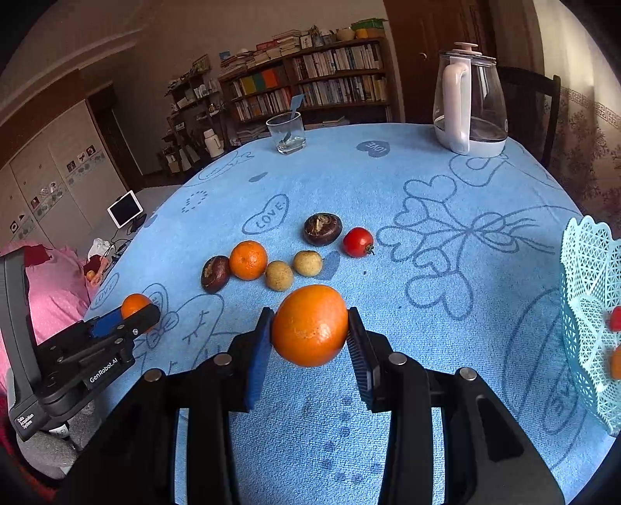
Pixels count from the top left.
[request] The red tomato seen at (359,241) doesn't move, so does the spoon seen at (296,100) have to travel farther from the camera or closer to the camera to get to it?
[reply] closer
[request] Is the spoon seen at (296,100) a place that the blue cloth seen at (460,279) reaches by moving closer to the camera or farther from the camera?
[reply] farther
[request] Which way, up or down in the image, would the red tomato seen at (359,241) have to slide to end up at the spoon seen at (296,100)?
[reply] up
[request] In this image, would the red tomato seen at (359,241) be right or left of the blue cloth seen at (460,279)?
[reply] left
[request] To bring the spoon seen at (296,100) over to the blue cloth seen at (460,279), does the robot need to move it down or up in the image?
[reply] down
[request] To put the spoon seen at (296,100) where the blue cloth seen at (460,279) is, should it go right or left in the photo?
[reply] right
